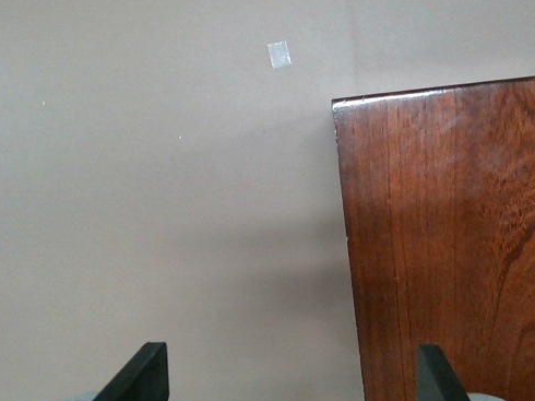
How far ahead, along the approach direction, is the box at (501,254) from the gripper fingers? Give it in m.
The box at (501,254): 0.184m.
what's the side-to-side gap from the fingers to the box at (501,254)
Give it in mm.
160mm right to line up with the box at (501,254).
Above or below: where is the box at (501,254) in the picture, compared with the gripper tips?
The box at (501,254) appears above the gripper tips in the picture.
